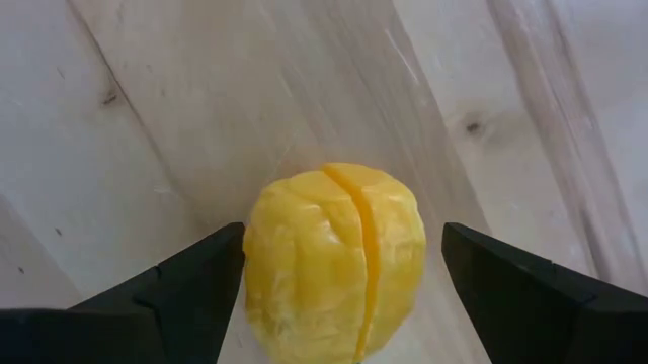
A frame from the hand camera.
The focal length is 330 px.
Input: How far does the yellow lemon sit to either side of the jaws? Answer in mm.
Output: Left 8 millimeters
